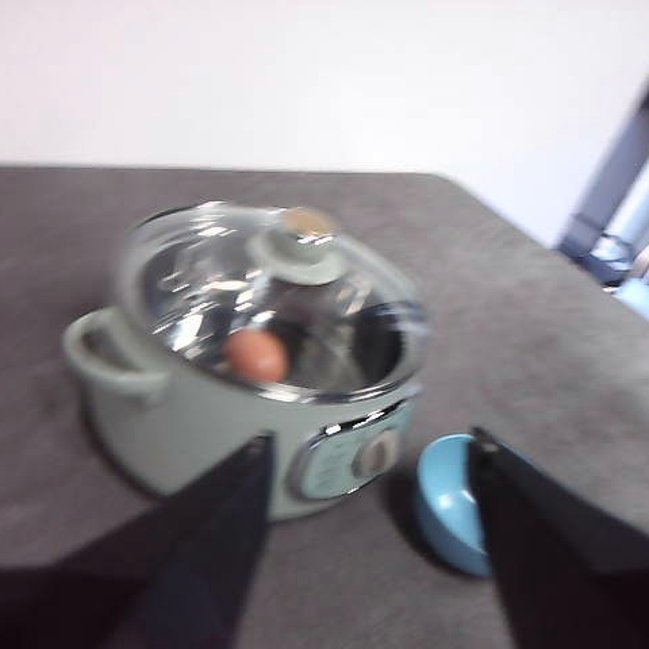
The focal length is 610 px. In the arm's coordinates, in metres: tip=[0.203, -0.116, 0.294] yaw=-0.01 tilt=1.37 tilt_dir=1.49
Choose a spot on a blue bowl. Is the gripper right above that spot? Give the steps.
Blue bowl: pixel (453, 534)
Where the gripper would land: below the image
Error right in the image: about 0.138 m
Error up in the image: about 0.194 m
Image right, in the arm's axes = (cos(yaw), sin(yaw)) = (cos(-0.01), sin(-0.01)) = (1.000, -0.010)
Image up, in the arm's axes = (-sin(yaw), cos(yaw)) = (0.010, 1.000)
Move = error right * image right + error up * image up = 0.138 * (1.000, -0.010) + 0.194 * (0.010, 1.000) = (0.140, 0.193) m
Goal = tip + move = (0.203, -0.116) + (0.140, 0.193) = (0.343, 0.077) m
Distance to move = sqrt(0.140^2 + 0.193^2) = 0.238 m
Lined up (within 0.02 m)? 0.238 >= 0.02, so no
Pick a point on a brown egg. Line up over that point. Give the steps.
Brown egg: pixel (256, 352)
Where the gripper would land: below the image
Error right in the image: about -0.031 m
Error up in the image: about 0.289 m
Image right, in the arm's axes = (cos(yaw), sin(yaw)) = (cos(-0.01), sin(-0.01)) = (1.000, -0.010)
Image up, in the arm's axes = (-sin(yaw), cos(yaw)) = (0.010, 1.000)
Move = error right * image right + error up * image up = -0.031 * (1.000, -0.010) + 0.289 * (0.010, 1.000) = (-0.028, 0.289) m
Goal = tip + move = (0.203, -0.116) + (-0.028, 0.289) = (0.175, 0.173) m
Distance to move = sqrt((-0.028)^2 + 0.289^2) = 0.290 m
Already lined up (within 0.02 m)? 0.290 >= 0.02, so no
